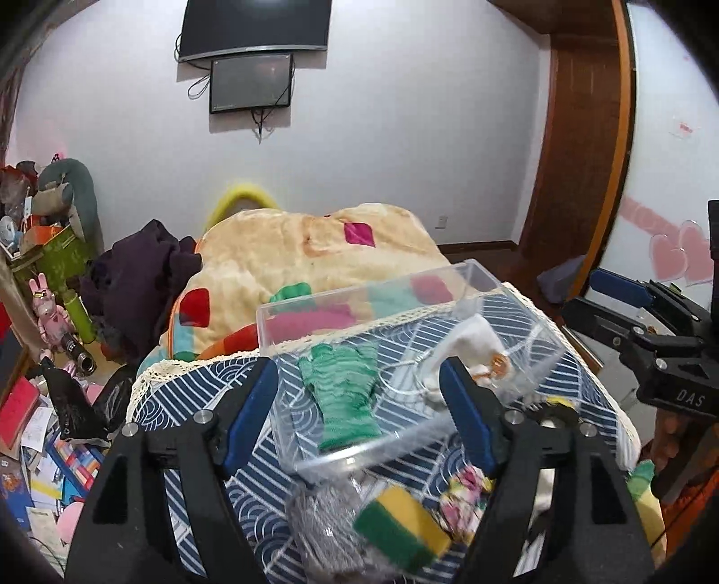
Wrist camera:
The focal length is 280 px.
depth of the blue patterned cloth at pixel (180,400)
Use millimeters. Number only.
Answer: 237
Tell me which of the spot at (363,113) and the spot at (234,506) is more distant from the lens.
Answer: spot at (363,113)
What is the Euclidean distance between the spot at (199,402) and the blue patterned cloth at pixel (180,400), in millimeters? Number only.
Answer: 27
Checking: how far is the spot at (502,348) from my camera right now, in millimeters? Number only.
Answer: 208
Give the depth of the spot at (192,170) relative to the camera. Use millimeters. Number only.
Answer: 1109
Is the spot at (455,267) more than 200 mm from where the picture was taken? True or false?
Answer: True.
